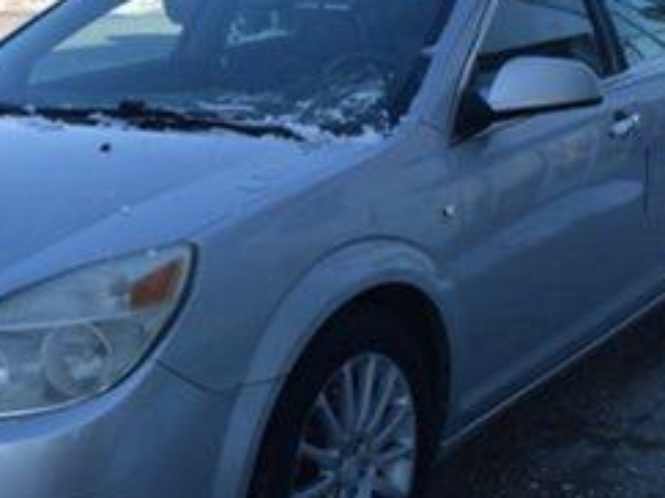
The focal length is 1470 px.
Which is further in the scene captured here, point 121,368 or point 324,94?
point 324,94

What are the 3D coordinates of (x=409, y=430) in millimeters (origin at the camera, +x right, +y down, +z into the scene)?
(179, 434, 3603)

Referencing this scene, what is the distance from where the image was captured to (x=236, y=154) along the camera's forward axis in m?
3.41

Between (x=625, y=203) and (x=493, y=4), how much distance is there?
2.93ft

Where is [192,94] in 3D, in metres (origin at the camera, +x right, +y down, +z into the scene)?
(-0.38, -0.42, 3.97)

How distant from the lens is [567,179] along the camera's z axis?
4278mm

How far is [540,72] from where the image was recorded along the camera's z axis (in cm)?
379

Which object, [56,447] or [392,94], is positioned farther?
[392,94]

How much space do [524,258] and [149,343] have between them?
1501 millimetres

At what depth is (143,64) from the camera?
427 centimetres

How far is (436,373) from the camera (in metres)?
3.71

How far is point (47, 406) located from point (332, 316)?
74 centimetres

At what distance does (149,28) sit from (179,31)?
5.2 inches

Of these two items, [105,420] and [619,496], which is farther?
[619,496]

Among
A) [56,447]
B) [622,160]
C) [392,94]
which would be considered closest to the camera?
[56,447]

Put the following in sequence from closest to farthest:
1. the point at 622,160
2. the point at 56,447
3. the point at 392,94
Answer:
the point at 56,447 → the point at 392,94 → the point at 622,160

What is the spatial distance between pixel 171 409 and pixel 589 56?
2303 mm

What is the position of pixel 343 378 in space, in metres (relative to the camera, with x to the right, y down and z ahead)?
(0.02, 0.29, 3.32)

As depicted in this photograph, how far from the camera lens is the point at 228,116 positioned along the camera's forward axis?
12.3ft

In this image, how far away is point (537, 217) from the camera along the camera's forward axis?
4.11 m

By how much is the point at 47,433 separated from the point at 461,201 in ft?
4.64

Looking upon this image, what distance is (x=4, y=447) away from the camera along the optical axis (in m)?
2.68

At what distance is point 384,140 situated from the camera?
11.7ft
